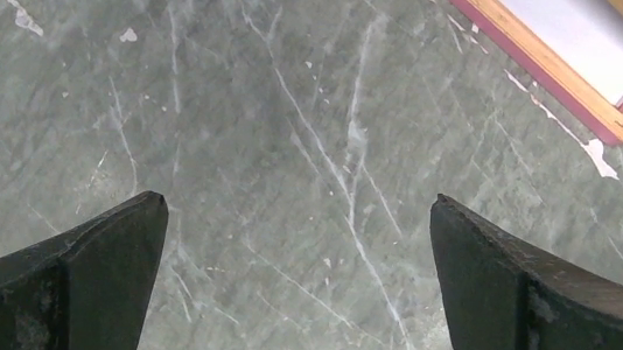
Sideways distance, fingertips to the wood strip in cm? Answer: It's 21.4 centimetres right.
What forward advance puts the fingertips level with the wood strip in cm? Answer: Roughly 15.5 centimetres.
